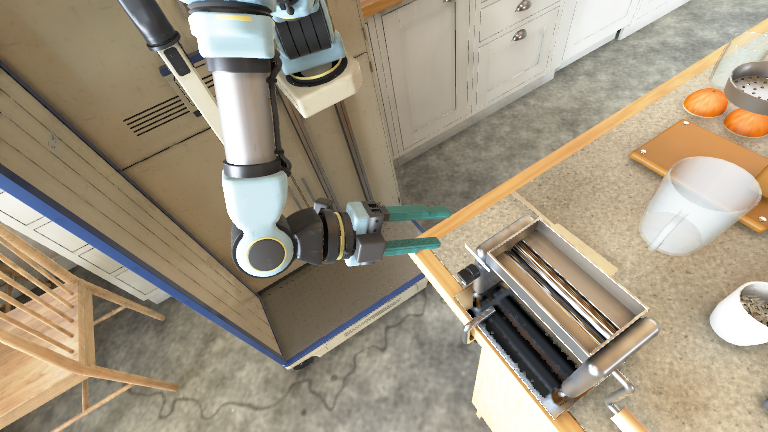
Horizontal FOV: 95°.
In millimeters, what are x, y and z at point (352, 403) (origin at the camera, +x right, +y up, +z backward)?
(-120, -717, -1347)

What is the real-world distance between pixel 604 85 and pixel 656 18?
0.850 meters

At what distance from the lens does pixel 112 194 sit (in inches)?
30.39

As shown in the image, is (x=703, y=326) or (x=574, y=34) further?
(x=574, y=34)

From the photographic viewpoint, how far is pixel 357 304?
140.9 cm

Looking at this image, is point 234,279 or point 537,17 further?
point 537,17

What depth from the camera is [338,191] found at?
1.339 meters

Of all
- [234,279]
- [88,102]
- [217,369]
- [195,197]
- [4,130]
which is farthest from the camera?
[217,369]

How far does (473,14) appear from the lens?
1588 mm

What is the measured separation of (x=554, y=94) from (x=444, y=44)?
3.153 ft

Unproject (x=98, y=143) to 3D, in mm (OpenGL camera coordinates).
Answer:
(-664, 169, -820)

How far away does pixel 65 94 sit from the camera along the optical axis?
2.394 feet

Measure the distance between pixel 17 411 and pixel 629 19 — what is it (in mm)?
3485

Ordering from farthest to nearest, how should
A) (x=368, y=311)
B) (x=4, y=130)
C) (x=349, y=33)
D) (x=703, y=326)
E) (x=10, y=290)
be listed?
1. (x=10, y=290)
2. (x=368, y=311)
3. (x=349, y=33)
4. (x=4, y=130)
5. (x=703, y=326)

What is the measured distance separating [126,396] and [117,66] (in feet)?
4.716

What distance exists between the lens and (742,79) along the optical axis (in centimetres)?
54.3

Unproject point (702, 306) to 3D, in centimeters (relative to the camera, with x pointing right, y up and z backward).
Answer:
(46.1, -13.1, -51.0)

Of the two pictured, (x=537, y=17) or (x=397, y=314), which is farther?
(x=537, y=17)

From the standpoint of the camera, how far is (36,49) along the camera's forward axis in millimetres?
665

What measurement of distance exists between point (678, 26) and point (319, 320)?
9.760ft

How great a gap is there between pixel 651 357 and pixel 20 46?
116.8cm

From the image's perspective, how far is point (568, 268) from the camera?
448mm

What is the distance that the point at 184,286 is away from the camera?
0.854 metres
